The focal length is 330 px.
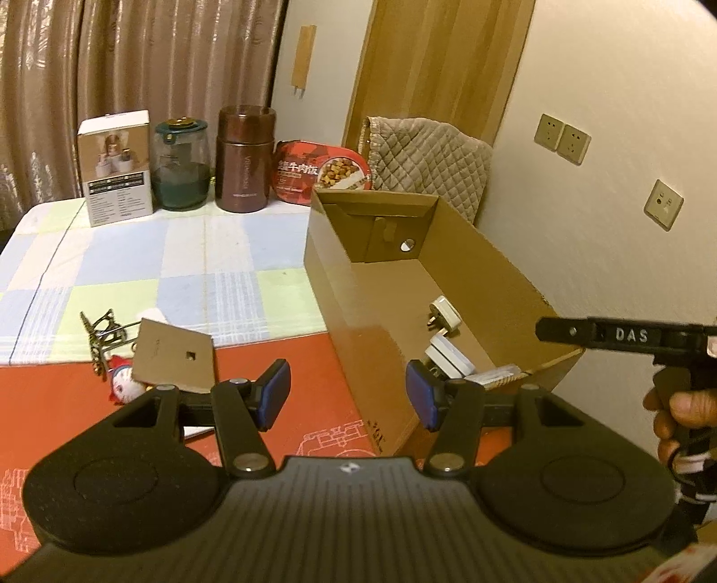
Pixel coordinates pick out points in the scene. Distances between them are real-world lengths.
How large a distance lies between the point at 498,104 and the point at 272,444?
1.017 m

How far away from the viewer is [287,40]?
3.359ft

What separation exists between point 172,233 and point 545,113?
96.0 centimetres

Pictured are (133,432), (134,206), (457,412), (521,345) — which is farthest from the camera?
(134,206)

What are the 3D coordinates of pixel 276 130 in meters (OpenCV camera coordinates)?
(-0.298, -0.624, 1.229)

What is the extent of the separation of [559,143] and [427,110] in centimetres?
37.4

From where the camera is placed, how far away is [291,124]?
3.485 feet

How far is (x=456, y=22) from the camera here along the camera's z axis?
611 millimetres

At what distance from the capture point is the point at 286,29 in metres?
1.033

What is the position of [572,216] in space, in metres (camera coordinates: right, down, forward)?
(0.584, -0.184, 0.733)

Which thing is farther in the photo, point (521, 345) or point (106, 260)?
point (106, 260)

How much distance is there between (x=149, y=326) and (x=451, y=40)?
87.0 centimetres

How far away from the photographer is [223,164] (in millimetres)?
557

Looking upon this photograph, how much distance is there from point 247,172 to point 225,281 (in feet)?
0.750

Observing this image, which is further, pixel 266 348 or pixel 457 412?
pixel 266 348

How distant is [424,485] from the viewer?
5.4 centimetres

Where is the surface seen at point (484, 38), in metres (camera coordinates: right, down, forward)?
(0.358, -0.662, 0.663)

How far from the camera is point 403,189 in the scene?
0.794 metres

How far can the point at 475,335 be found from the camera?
0.467 m

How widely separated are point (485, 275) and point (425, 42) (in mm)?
594

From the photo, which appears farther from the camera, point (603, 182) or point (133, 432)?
point (603, 182)

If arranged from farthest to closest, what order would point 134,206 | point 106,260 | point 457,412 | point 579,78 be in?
point 579,78 > point 134,206 > point 106,260 > point 457,412

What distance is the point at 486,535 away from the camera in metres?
0.040
